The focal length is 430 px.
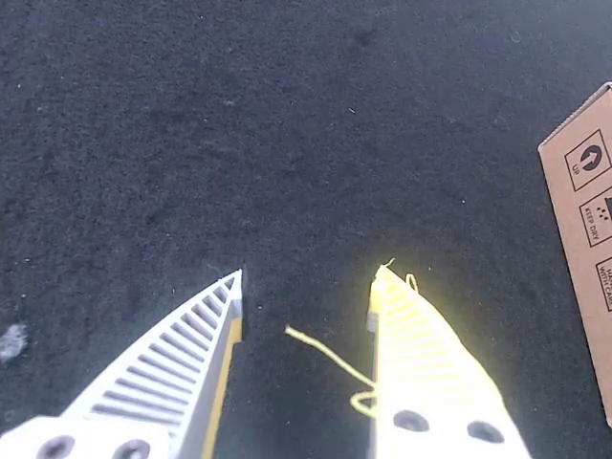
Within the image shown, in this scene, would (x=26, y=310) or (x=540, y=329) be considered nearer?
(x=26, y=310)

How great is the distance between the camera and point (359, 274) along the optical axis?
19.3 cm

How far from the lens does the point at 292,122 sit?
0.737 ft

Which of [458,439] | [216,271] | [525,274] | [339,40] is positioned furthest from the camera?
[339,40]

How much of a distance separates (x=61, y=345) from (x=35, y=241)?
4.4 cm

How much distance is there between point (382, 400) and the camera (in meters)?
0.085

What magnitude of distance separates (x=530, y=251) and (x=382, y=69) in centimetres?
12.9

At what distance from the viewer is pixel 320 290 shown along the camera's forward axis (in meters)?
0.187

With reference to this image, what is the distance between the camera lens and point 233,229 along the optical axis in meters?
0.192

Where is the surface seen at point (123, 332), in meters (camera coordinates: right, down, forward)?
(-0.064, 0.041, 0.163)

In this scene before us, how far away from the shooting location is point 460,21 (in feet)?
0.962

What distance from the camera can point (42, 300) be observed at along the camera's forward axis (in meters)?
0.162

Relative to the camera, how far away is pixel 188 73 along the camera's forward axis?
22.6 cm

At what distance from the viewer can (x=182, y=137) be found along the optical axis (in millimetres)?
208

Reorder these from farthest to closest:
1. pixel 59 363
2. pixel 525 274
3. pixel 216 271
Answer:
pixel 525 274
pixel 216 271
pixel 59 363

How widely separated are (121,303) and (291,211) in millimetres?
81

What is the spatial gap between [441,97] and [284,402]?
0.191m

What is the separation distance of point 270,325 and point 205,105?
0.115m

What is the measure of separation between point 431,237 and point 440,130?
69mm

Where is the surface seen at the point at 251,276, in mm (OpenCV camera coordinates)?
(-18, 23, 183)

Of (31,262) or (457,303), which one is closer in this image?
(31,262)

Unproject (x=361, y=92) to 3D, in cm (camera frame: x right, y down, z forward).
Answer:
(3.8, -7.4, 24.4)

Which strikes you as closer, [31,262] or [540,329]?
[31,262]
